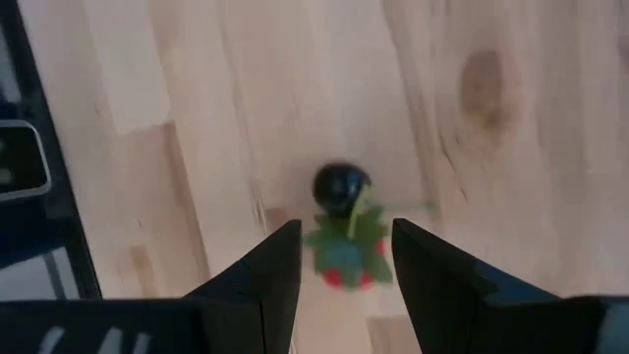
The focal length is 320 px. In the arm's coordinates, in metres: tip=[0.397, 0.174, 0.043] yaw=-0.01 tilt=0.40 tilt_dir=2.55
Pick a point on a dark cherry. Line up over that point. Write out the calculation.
Dark cherry: at (341, 178)
Where the gripper would land: (373, 204)
Offset right in the picture ≈ -0.014 m
Offset up in the picture ≈ 0.014 m
Picture right, in the arm's axes = (cos(yaw), sin(yaw)) = (cos(-0.01), sin(-0.01)) = (1.000, -0.010)
Picture up, in the arm's axes = (-sin(yaw), cos(yaw)) = (0.010, 1.000)
Move = offset right · picture right + offset up · picture up = -0.014 · (1.000, -0.010) + 0.014 · (0.010, 1.000) = (-0.014, 0.014) m
Goal = tip + move = (0.397, 0.174) + (-0.014, 0.014) = (0.383, 0.188) m
Length of the move = √((-0.014)² + 0.014²) = 0.01980 m
Lined up before moving (within 0.02 m)? 0.01980 < 0.02, so yes
